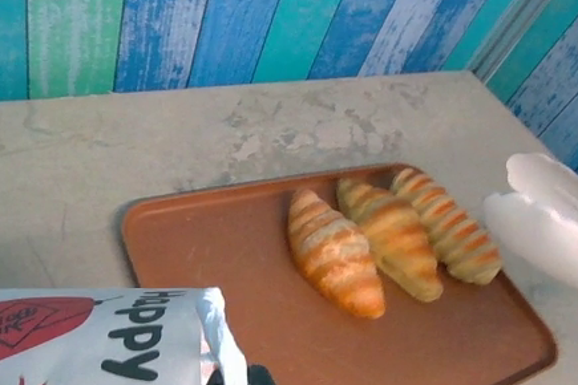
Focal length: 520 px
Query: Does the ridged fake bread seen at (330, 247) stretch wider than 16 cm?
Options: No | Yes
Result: No
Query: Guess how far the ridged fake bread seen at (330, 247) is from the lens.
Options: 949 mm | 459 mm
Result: 459 mm
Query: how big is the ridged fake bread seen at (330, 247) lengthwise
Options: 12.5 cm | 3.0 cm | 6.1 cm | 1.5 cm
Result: 12.5 cm
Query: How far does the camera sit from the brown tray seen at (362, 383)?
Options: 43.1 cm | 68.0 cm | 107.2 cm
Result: 43.1 cm
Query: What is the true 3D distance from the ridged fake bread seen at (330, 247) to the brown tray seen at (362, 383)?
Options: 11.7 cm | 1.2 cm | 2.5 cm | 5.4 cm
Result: 11.7 cm
